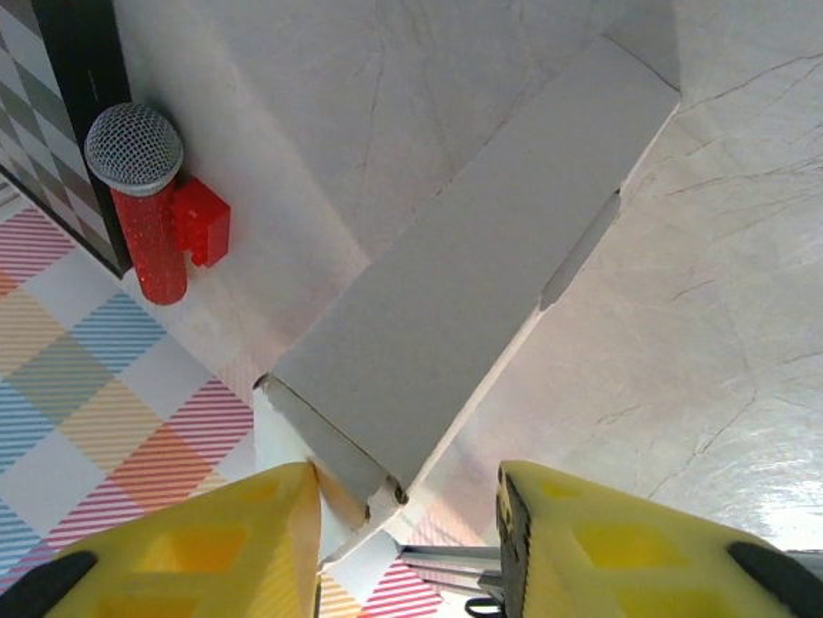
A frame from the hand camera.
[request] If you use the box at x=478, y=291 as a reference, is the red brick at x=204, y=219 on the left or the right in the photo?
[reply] left
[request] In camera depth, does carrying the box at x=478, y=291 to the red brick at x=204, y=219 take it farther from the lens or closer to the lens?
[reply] farther
